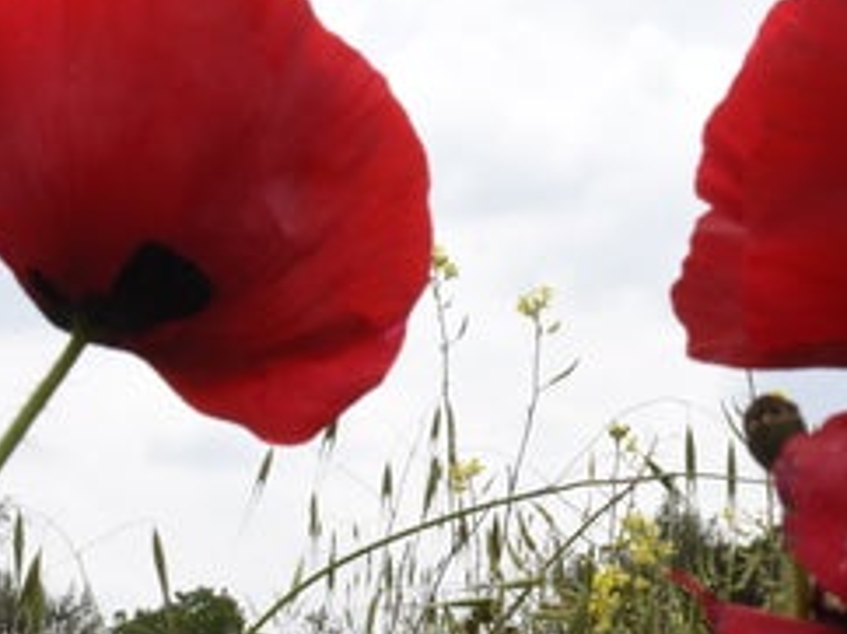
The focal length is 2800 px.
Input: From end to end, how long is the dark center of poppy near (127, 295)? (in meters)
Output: 0.022 meters.
